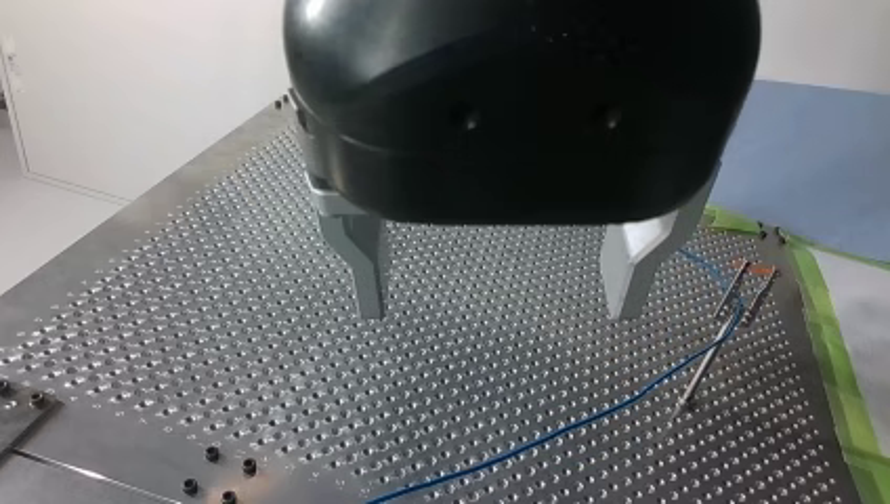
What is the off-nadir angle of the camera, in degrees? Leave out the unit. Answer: 57
